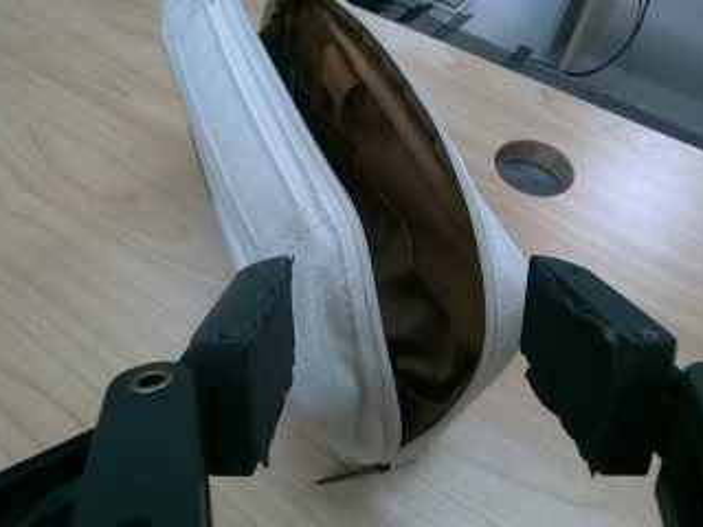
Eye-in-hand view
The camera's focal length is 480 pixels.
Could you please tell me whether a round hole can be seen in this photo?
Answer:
Yes, there is a round hole in the tabletop.
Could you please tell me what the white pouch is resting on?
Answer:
A light wooden tabletop
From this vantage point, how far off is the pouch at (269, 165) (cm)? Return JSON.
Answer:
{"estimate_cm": 12.9}
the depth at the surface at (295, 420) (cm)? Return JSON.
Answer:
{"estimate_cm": 20.4}
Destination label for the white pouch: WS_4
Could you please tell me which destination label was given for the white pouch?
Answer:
WS_4
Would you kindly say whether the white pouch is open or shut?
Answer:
It is open
